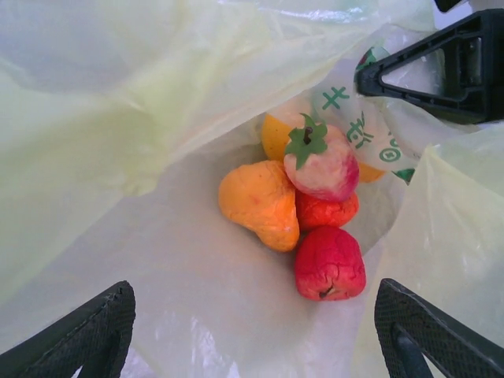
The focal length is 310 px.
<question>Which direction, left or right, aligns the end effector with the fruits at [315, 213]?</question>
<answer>right</answer>
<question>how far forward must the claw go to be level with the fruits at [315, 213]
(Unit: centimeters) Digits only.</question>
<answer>16.3</answer>
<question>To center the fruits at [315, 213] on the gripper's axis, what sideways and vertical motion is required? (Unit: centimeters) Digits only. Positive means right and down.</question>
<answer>5.5, 7.0</answer>
